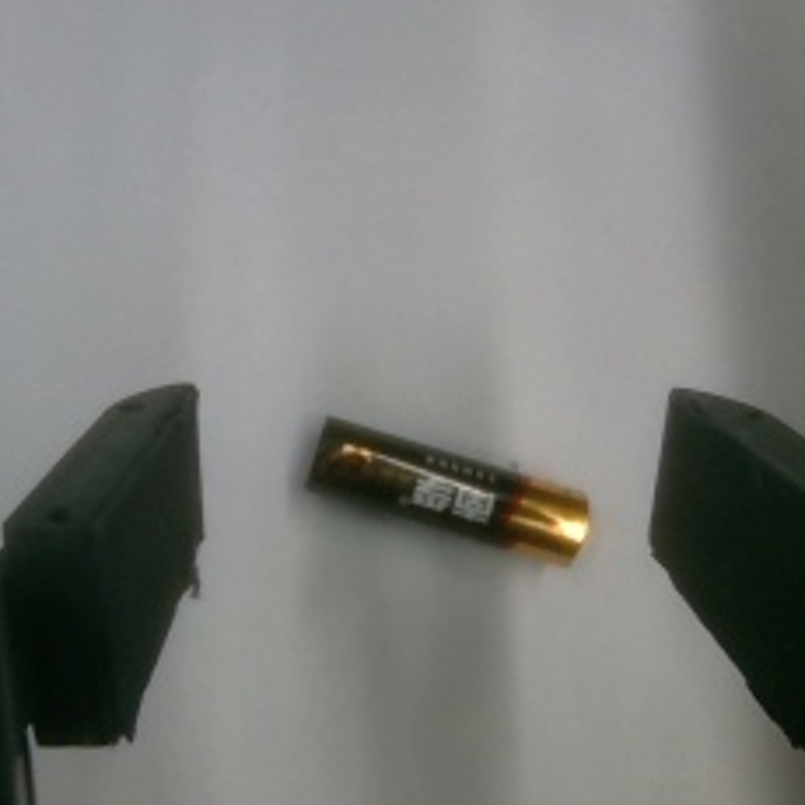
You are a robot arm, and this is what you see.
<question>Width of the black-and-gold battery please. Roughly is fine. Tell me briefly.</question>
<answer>The black-and-gold battery is roughly 1 cm across.</answer>
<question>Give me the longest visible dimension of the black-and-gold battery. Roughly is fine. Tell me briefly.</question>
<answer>Lengthwise, the black-and-gold battery comes in at around 5 cm.</answer>
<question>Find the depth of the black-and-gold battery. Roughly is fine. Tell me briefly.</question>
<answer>The black-and-gold battery appears at a camera distance of 13 cm.</answer>
